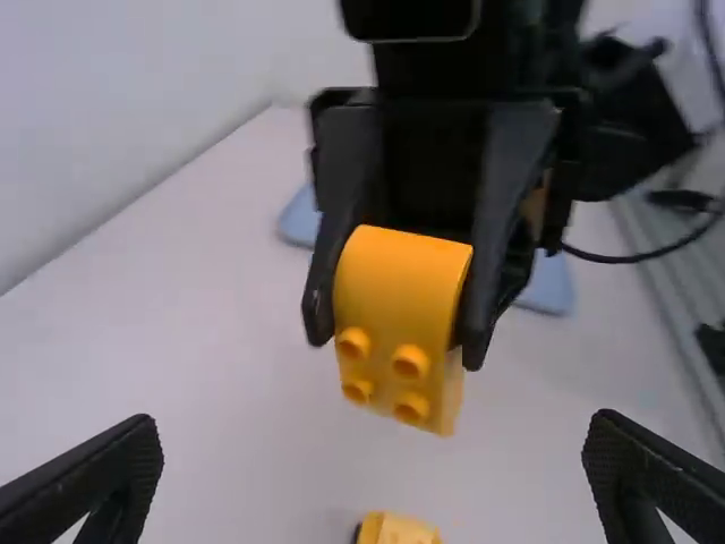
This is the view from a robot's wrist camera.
- camera range to the studs located at (410, 363): 4.0 in.
- distance from camera to the yellow block located at (395, 305): 4.1 in.
- viewer distance to the point at (431, 363): 4.1 in.
